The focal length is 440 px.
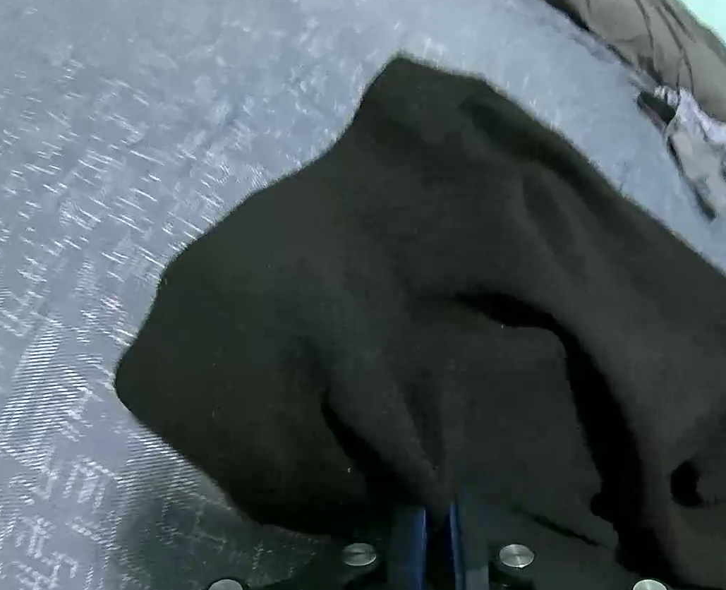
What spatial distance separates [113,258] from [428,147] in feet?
0.520

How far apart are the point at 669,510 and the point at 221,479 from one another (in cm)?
18.1

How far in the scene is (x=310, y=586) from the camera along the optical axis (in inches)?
2.49

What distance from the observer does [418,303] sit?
0.177 m

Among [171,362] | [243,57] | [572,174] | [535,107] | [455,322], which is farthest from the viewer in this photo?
[535,107]

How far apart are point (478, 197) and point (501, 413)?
10.3 centimetres

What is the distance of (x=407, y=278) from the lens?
18.1 centimetres

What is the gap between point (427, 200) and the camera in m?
0.201

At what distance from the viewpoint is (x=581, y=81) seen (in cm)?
47.1

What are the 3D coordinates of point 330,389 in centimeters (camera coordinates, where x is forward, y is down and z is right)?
(14.4, 3.1, -1.1)

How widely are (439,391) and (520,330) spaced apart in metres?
0.048

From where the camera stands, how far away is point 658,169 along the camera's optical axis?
435 millimetres

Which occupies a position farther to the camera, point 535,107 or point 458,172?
point 535,107

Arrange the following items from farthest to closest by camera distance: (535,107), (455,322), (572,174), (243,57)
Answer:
(535,107)
(243,57)
(572,174)
(455,322)

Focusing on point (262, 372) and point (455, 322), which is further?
point (455, 322)

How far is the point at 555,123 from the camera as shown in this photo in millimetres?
364

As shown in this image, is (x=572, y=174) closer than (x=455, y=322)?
No

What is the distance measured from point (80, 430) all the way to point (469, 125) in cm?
23.5

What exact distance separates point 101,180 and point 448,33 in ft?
1.228

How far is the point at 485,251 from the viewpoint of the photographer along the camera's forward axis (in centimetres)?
18.7

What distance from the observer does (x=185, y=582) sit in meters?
0.112

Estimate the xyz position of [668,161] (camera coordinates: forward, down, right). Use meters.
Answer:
(0.472, -0.203, 0.407)

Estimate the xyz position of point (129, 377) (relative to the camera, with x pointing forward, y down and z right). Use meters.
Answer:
(0.140, 0.026, -0.086)
